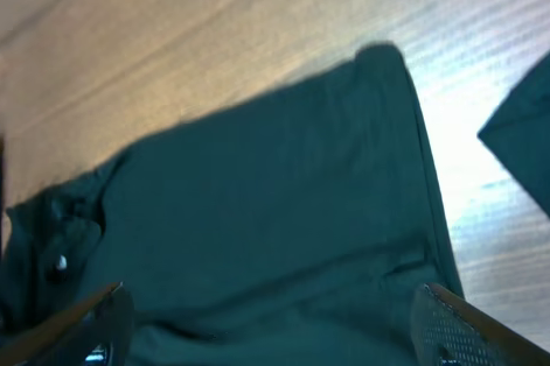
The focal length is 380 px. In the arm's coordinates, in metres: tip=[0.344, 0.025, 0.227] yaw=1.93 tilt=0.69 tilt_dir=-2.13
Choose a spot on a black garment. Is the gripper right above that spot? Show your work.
Black garment: pixel (259, 218)
Spot straight below the gripper: (403, 236)
Offset right in the picture ≈ -0.132 m
Offset up in the picture ≈ 0.010 m
Picture right, in the arm's axes = (cos(yaw), sin(yaw)) = (cos(1.93), sin(1.93)) = (-0.352, 0.936)
Picture up, in the arm's axes = (-sin(yaw), cos(yaw)) = (-0.936, -0.352)
Move = offset right × picture right + offset up × picture up = -0.132 × (-0.352, 0.936) + 0.010 × (-0.936, -0.352) = (0.037, -0.127) m
Goal = tip + move = (0.344, 0.025) + (0.037, -0.127) = (0.381, -0.102) m
Distance to move = √(0.037² + (-0.127)²) = 0.132 m
Lined up (within 0.02 m)? 0.132 ≥ 0.02, so no
